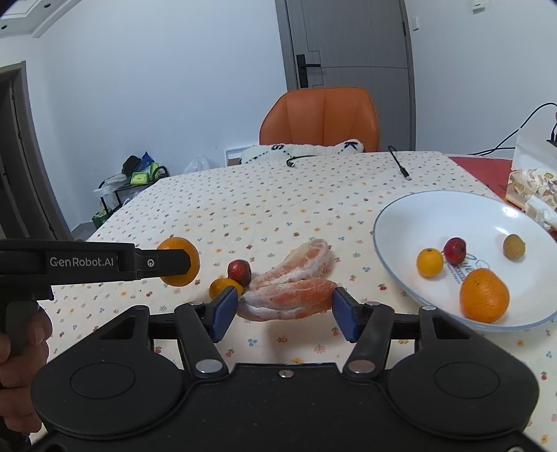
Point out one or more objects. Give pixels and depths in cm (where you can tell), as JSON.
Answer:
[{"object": "table", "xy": [313, 195], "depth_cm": 39.6}, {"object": "small cluttered rack", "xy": [139, 174], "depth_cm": 168.7}, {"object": "orange padded chair", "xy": [320, 118], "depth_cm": 95.1}, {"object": "fluffy white cushion", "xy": [303, 151]}, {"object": "grey door", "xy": [348, 45], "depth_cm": 136.8}]

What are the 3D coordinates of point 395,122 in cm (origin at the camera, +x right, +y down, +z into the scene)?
(77.7, -76.0, 161.7)

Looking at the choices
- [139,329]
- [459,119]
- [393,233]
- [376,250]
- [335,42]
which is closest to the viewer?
[139,329]

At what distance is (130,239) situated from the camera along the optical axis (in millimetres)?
353

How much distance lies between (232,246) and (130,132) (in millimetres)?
2013

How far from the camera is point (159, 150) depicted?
1.79 m

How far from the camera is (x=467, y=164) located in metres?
0.47

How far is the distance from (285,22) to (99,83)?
61.31 inches

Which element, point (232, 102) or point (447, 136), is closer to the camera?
point (447, 136)

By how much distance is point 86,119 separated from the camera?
1629mm

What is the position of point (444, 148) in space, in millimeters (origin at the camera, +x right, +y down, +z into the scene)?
(915, -466, 1255)

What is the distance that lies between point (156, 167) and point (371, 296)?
192.8 centimetres

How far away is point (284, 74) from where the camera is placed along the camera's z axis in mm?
1513

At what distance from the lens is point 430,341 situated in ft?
0.21

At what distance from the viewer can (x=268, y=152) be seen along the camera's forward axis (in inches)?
36.85

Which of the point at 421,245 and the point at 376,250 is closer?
the point at 376,250

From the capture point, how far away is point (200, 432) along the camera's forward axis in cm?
3.6

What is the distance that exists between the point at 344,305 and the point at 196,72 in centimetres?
190.9
